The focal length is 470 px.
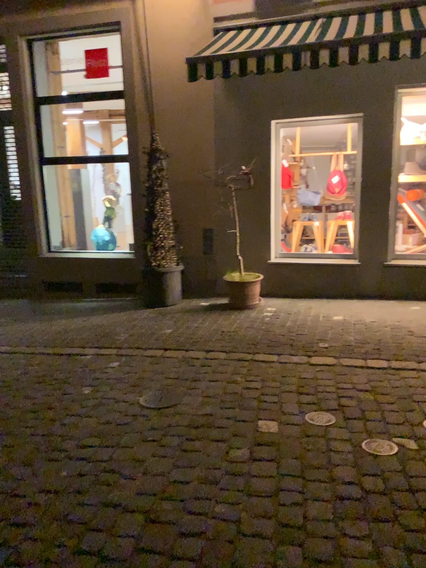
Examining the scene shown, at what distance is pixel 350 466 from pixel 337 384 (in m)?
1.12

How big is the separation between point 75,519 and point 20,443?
3.00ft

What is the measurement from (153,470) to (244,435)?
61 cm

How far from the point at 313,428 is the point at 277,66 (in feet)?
10.7

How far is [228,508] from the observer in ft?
6.95

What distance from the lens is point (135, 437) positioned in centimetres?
282

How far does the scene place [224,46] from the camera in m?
4.53

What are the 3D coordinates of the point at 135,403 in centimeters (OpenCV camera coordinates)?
(-54, 89, 332)

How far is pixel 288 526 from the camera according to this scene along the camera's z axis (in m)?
1.99

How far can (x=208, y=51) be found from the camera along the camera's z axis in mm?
4602

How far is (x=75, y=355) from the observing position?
4496mm

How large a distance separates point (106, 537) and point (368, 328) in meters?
3.40

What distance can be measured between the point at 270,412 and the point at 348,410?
51cm

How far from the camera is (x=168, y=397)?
341 centimetres

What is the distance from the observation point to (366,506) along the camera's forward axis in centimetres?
211

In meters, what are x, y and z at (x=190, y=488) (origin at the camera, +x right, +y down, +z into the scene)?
(-0.10, 1.02, 2.28)

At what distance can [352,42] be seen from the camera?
13.3ft

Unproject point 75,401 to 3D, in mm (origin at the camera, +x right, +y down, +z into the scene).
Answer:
(-992, 899, 3406)
